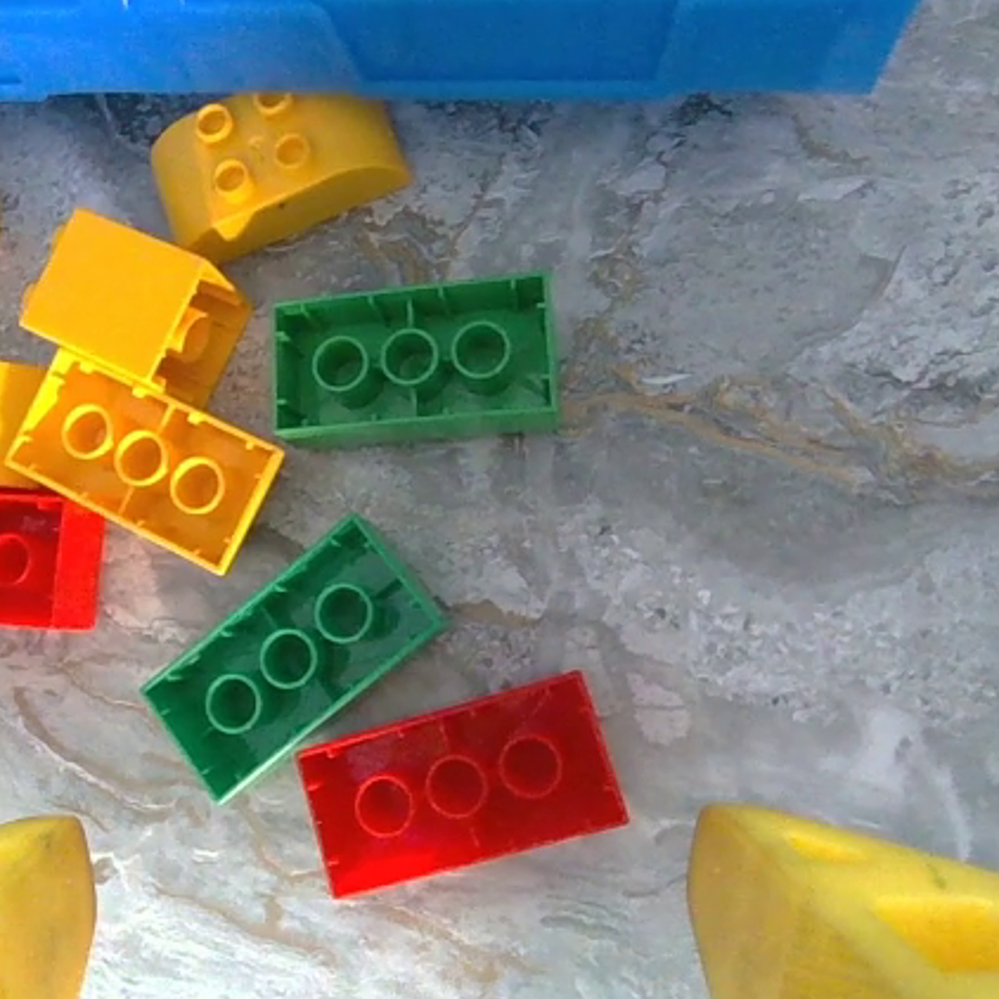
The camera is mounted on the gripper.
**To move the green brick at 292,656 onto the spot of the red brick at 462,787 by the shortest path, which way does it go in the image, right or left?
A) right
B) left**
A

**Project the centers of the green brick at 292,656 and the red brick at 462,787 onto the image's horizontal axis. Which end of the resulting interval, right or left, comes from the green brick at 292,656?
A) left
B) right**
A

